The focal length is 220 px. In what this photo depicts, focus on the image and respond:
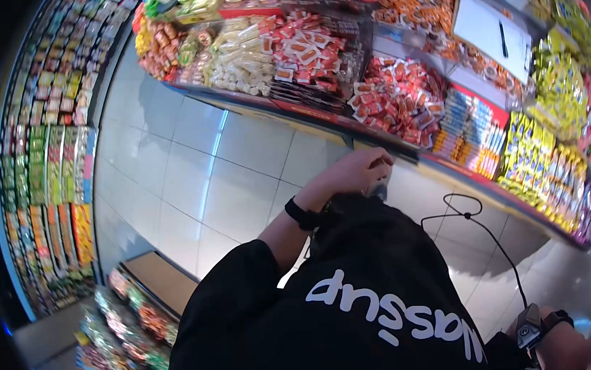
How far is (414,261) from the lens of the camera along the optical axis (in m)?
0.294

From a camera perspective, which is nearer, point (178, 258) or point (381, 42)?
point (381, 42)

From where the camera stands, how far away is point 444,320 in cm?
18.3

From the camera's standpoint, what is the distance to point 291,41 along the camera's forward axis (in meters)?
0.577

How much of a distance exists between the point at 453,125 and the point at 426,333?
66.5cm

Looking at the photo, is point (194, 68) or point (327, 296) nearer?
point (327, 296)

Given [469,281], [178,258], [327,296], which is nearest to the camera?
[327,296]

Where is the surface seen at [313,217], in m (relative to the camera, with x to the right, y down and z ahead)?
(0.031, 0.056, 0.372)

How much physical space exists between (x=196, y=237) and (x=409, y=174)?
1.795 meters

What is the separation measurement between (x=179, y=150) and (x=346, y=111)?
5.541 feet

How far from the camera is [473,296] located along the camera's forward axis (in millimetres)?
1255

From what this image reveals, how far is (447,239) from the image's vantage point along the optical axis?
130.4 centimetres

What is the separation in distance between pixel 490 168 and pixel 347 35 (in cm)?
67.5

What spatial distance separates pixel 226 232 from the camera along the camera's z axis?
69.09 inches

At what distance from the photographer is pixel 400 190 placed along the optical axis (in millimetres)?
1342

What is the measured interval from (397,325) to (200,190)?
6.048 feet

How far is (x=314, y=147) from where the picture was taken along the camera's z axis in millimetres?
1527

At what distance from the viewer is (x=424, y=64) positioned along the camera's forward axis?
1.896ft

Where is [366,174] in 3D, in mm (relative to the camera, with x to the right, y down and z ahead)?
(119, -18, 357)

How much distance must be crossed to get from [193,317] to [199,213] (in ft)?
5.670

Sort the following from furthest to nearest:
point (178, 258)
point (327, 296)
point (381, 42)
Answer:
point (178, 258) > point (381, 42) > point (327, 296)

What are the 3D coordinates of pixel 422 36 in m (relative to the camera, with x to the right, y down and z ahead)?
(0.342, -0.422, 0.437)
